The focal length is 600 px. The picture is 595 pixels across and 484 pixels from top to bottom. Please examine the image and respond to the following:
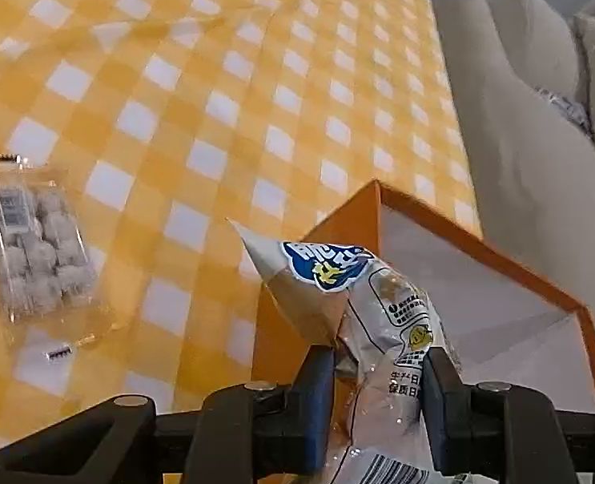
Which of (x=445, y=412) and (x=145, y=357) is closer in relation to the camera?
(x=445, y=412)

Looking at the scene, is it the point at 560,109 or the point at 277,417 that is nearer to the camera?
the point at 277,417

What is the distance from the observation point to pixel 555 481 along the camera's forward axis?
0.068 meters

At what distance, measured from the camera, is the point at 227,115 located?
1.504 ft

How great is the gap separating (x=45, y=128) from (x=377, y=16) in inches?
21.19

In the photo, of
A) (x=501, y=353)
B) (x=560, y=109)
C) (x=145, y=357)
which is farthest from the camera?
(x=560, y=109)

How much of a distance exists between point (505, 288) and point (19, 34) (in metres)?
0.381

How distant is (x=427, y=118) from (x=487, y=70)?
1.521 ft

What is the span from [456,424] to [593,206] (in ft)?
3.053

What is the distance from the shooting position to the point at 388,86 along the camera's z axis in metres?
0.660

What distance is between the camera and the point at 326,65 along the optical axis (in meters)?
0.595

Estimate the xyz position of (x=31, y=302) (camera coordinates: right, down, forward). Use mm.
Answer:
(-132, 30, 273)

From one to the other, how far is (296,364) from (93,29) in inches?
11.40

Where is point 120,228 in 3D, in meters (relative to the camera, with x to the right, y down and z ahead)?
(-0.106, -0.007, 0.346)

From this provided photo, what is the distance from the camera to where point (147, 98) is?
413 millimetres

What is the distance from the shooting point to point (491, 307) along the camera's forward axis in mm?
407

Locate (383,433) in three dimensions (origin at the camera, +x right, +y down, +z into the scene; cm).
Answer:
(1.9, 4.4, 13.0)

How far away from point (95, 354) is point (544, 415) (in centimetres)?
25.5

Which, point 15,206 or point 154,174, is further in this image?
point 154,174

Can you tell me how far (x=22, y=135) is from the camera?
332 millimetres

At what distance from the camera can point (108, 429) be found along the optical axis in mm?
92

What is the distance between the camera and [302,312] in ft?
0.465

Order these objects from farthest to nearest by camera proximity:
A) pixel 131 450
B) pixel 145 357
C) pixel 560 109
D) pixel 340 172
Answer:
1. pixel 560 109
2. pixel 340 172
3. pixel 145 357
4. pixel 131 450
